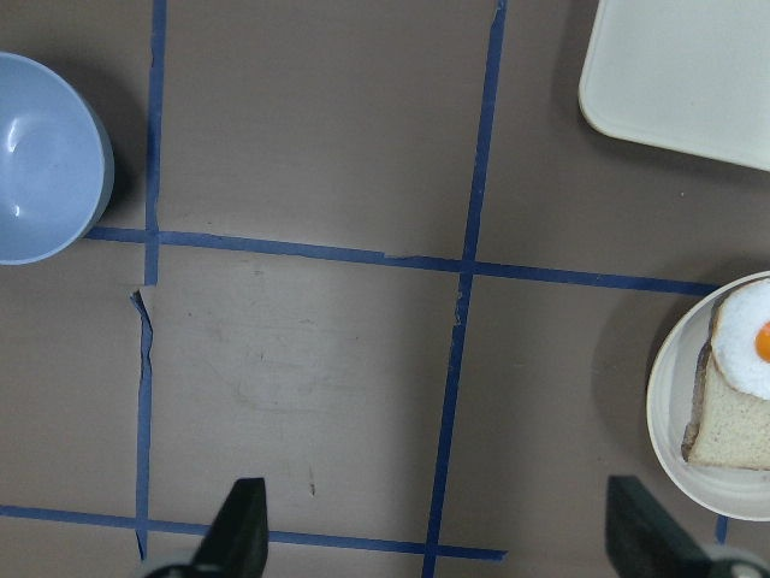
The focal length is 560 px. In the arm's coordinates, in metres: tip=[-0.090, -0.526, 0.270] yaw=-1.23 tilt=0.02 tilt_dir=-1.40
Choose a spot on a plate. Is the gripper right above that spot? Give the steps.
Plate: pixel (730, 493)
Where the gripper would land: (400, 324)
Gap right in the picture ≈ 0.262 m
Gap up in the picture ≈ -0.142 m
Picture right, in the arm's axes = (cos(yaw), sin(yaw)) = (cos(-1.23), sin(-1.23)) = (0.334, -0.942)
Picture up, in the arm's axes = (-sin(yaw), cos(yaw)) = (0.942, 0.334)
Move = gap right × picture right + gap up × picture up = 0.262 × (0.334, -0.942) + (-0.142) × (0.942, 0.334) = (-0.046, -0.294) m
Goal = tip + move = (-0.090, -0.526) + (-0.046, -0.294) = (-0.136, -0.820) m
Length of the move = √((-0.046)² + (-0.294)²) = 0.298 m
Lined up (within 0.02 m)? 0.298 ≥ 0.02, so no
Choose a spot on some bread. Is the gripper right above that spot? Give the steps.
Bread: pixel (728, 428)
Where the gripper would land: (400, 324)
Gap right in the picture ≈ 0.250 m
Gap up in the picture ≈ -0.084 m
Picture right, in the arm's axes = (cos(yaw), sin(yaw)) = (cos(-1.23), sin(-1.23)) = (0.334, -0.942)
Picture up, in the arm's axes = (-sin(yaw), cos(yaw)) = (0.942, 0.334)
Move = gap right × picture right + gap up × picture up = 0.250 × (0.334, -0.942) + (-0.084) × (0.942, 0.334) = (0.004, -0.264) m
Goal = tip + move = (-0.090, -0.526) + (0.004, -0.264) = (-0.086, -0.790) m
Length of the move = √(0.004² + (-0.264)²) = 0.264 m
Lined up (within 0.02 m)? 0.264 ≥ 0.02, so no
